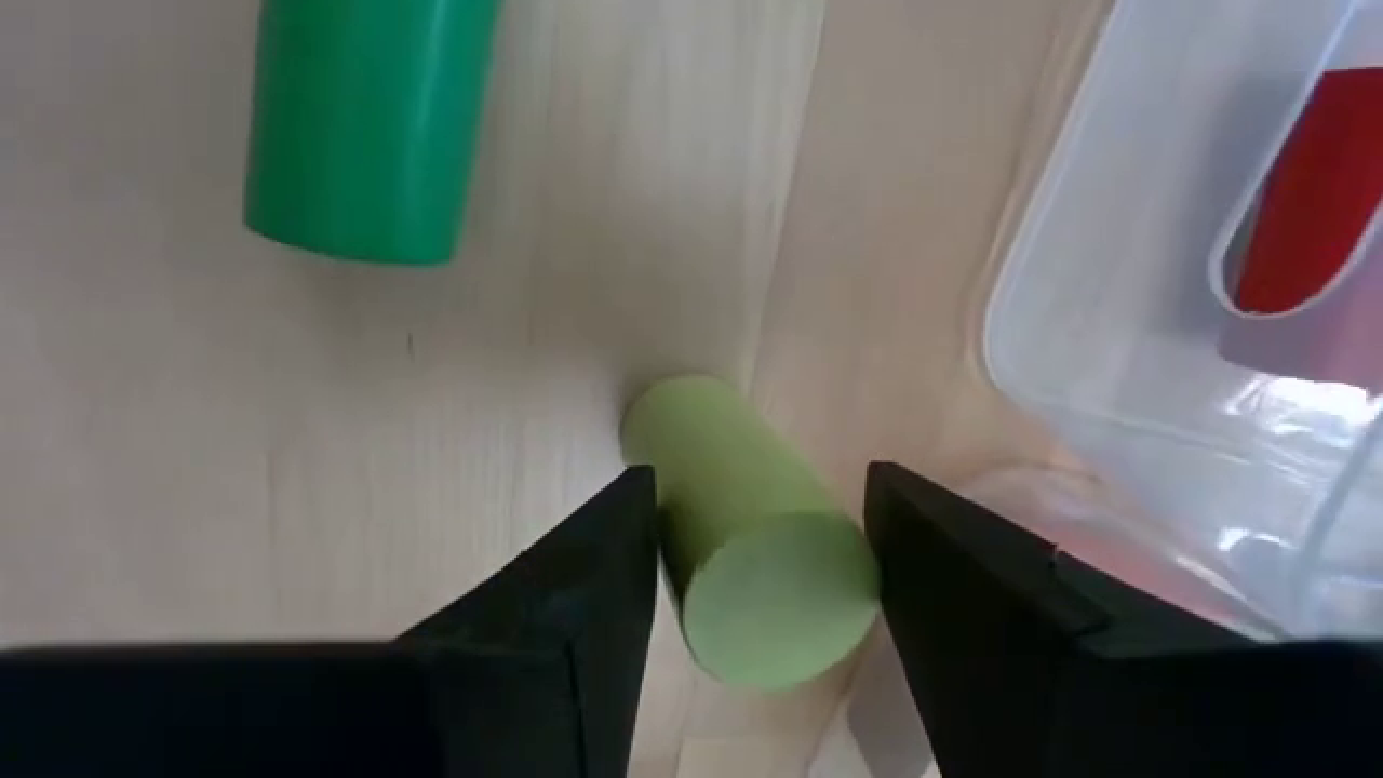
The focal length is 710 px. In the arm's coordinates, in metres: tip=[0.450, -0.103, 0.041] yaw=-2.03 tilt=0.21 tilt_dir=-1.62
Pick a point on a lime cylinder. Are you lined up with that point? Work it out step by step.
Lime cylinder: pixel (748, 530)
Going straight down, the gripper lands at: (760, 511)
Error right in the image ≈ -0.006 m
Error up in the image ≈ 0.006 m (measured parallel to the ground, though from here the point appears below the landing spot)
Image right, in the arm's axes = (cos(yaw), sin(yaw)) = (cos(-2.03), sin(-2.03)) = (-0.443, -0.896)
Image up, in the arm's axes = (-sin(yaw), cos(yaw)) = (0.896, -0.443)
Move = error right · image right + error up · image up = -0.006 · (-0.443, -0.896) + 0.006 · (0.896, -0.443) = (0.008, 0.003) m
Target = tip + move = (0.450, -0.103) + (0.008, 0.003) = (0.458, -0.100) m
Distance to move = √(0.008² + 0.003²) = 0.009 m
Lined up (within 0.02 m)? 0.009 < 0.02, so yes
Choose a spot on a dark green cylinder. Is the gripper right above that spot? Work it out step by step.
Dark green cylinder: pixel (368, 119)
Going straight down, the gripper lands at: (760, 511)
Error right in the image ≈ -0.053 m
Error up in the image ≈ 0.057 m
Image right, in the arm's axes = (cos(yaw), sin(yaw)) = (cos(-2.03), sin(-2.03)) = (-0.443, -0.896)
Image up, in the arm's axes = (-sin(yaw), cos(yaw)) = (0.896, -0.443)
Move = error right · image right + error up · image up = -0.053 · (-0.443, -0.896) + 0.057 · (0.896, -0.443) = (0.075, 0.022) m
Target = tip + move = (0.450, -0.103) + (0.075, 0.022) = (0.525, -0.081) m
Distance to move = √(0.075² + 0.022²) = 0.078 m
Lined up (within 0.02 m)? 0.078 ≥ 0.02, so no
